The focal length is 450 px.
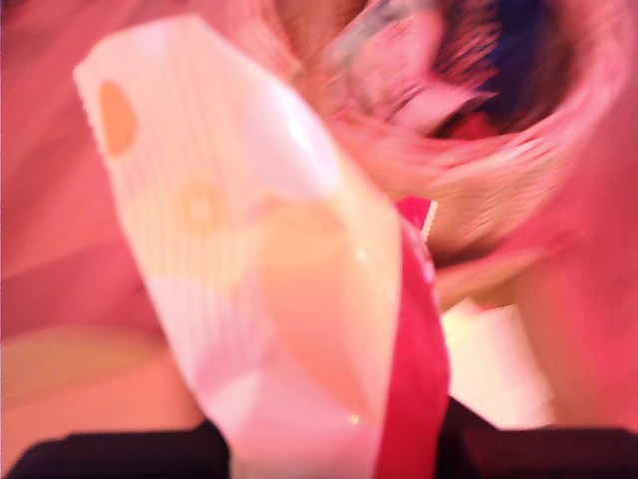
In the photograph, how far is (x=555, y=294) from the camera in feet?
1.008

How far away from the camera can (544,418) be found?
28.1cm

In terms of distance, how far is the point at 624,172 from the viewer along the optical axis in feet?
1.101

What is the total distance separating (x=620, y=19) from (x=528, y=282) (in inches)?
10.12

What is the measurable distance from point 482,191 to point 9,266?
33.1 cm

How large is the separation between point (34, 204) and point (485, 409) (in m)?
0.352

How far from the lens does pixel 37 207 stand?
342 millimetres

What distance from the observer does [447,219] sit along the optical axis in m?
0.287

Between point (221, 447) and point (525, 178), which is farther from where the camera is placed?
point (525, 178)

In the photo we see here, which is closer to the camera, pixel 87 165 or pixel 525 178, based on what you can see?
pixel 525 178

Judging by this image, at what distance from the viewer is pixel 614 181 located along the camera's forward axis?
33.3 cm

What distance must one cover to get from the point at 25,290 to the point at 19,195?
0.078 m

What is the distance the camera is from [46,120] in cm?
36.9

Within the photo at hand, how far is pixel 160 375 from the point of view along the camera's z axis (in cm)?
24.2

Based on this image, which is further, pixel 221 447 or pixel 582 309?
pixel 582 309

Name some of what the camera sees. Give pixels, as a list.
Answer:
- bag (280, 289)

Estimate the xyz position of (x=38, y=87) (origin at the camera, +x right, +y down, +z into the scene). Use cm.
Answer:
(-24.2, -13.3, 38.0)

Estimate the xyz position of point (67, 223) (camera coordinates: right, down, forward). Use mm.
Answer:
(-193, -16, 338)
